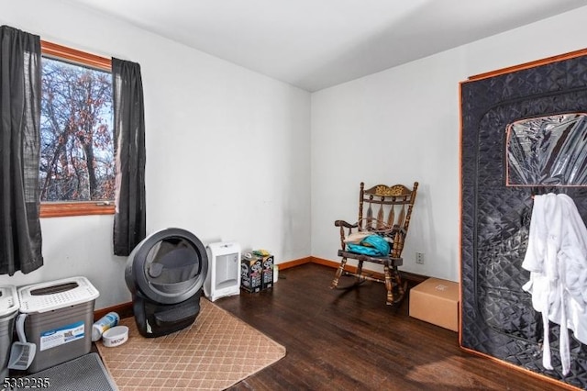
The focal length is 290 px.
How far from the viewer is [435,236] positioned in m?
2.90

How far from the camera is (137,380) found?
1.54m

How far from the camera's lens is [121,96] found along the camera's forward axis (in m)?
2.28

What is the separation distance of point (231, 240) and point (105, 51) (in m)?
2.00

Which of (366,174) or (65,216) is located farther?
(366,174)

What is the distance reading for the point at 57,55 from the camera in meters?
2.07

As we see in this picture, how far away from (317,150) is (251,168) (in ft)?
3.55

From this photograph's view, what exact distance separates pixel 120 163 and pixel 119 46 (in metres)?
0.97

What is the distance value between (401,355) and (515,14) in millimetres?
2608

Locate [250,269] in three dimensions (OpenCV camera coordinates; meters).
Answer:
(-0.42, 0.72, 2.84)

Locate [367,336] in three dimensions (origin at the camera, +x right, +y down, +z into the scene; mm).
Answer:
(513, 978, 2012)

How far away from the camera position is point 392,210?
3.07 meters

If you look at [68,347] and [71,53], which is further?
[71,53]

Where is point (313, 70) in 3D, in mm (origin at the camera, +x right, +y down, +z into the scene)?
(224, -1420, 3283)

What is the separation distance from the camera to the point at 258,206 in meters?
3.43

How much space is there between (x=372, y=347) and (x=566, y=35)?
8.87 feet

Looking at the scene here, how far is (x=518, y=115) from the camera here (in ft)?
5.48

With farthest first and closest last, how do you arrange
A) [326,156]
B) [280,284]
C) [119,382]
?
[326,156], [280,284], [119,382]

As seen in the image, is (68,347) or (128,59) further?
(128,59)

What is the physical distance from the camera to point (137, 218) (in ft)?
7.74

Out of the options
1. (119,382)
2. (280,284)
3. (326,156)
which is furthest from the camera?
(326,156)

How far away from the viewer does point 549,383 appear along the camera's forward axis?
153cm

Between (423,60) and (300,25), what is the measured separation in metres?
1.41
